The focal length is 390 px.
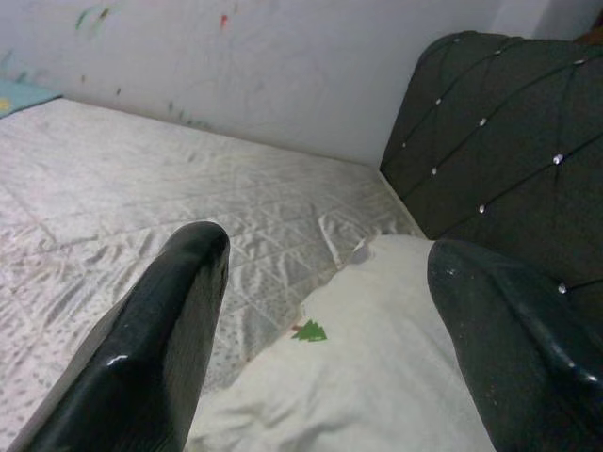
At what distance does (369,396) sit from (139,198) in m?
0.708

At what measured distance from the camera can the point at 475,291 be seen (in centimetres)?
8.0

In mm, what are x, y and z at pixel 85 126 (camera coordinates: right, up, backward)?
(-671, 305, -1150)

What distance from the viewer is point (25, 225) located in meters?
0.697

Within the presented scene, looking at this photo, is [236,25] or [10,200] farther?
[236,25]

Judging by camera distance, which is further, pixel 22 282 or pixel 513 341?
pixel 22 282

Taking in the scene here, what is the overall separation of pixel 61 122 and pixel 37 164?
29.5 cm

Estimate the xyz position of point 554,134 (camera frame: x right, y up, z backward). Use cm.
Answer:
(47.7, 17.9, -73.3)

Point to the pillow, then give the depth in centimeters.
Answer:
[377, 386], 40.3 centimeters

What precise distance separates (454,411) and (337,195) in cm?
86.7

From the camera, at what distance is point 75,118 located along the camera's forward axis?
3.888ft

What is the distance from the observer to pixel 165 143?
1.205 meters

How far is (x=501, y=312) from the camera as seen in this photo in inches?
2.77

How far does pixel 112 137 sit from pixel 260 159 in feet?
1.490

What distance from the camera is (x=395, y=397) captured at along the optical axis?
1.294 ft

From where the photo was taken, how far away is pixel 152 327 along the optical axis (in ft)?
0.200

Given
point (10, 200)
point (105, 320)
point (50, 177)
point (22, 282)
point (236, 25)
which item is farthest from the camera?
point (236, 25)

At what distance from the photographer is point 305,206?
108.0cm
